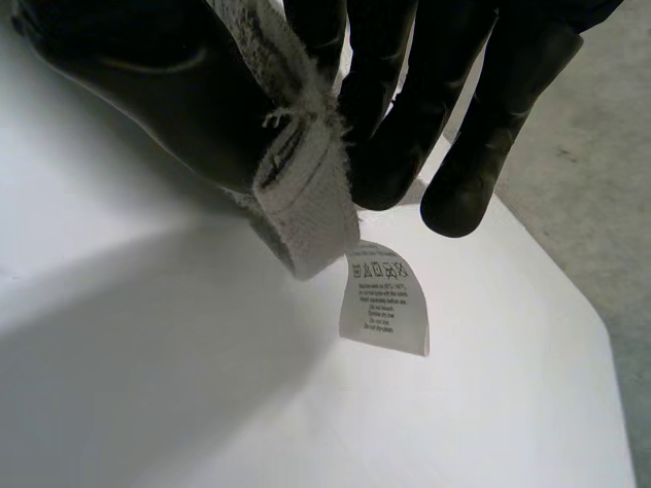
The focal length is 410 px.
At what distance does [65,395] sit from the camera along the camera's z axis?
0.445ft

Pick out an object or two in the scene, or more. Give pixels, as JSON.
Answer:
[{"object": "white care label", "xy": [384, 299]}]

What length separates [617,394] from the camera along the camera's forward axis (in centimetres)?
46.7

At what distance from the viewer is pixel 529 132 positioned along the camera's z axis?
581 millimetres

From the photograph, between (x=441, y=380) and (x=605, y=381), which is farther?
(x=605, y=381)

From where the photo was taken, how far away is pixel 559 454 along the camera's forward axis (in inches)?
11.87

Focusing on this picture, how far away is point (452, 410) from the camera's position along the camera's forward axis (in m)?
0.25

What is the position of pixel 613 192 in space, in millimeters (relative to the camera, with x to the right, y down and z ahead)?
(397, -72, 555)

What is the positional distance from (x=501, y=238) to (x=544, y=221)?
0.14 m

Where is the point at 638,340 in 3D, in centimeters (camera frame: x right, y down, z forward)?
(46.1, 14.2, 59.5)

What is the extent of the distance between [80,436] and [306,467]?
0.09 m

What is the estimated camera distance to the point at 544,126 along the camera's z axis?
1.871 feet

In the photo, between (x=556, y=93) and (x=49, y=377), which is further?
(x=556, y=93)

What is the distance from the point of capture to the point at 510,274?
0.46m

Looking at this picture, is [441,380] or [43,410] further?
[441,380]

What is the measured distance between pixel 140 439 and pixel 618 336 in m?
0.69

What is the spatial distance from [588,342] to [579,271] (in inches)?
5.70

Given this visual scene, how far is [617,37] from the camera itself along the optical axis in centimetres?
50.2
